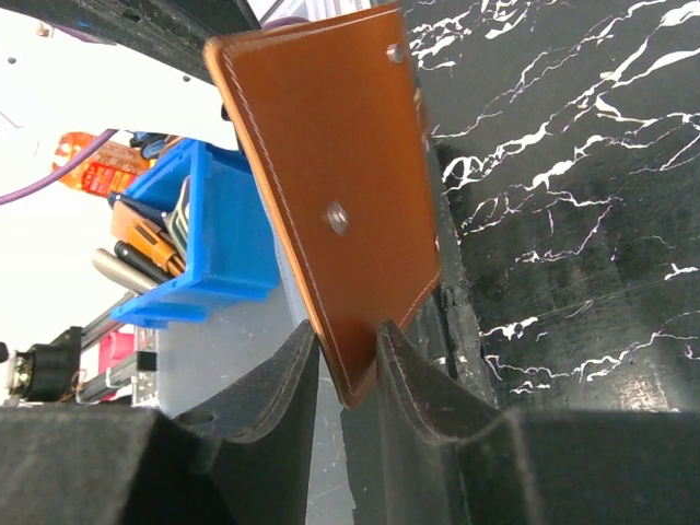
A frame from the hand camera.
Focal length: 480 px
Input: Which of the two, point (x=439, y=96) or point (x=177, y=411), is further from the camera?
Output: point (x=177, y=411)
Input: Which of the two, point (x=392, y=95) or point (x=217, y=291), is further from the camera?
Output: point (x=217, y=291)
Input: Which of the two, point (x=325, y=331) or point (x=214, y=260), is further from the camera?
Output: point (x=214, y=260)
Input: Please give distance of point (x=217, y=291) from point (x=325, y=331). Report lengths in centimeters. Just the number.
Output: 37.9
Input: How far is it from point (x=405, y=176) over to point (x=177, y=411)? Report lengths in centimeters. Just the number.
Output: 58.2
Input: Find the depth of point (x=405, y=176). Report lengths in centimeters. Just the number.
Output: 17.6
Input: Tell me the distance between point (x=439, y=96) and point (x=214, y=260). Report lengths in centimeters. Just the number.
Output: 26.2
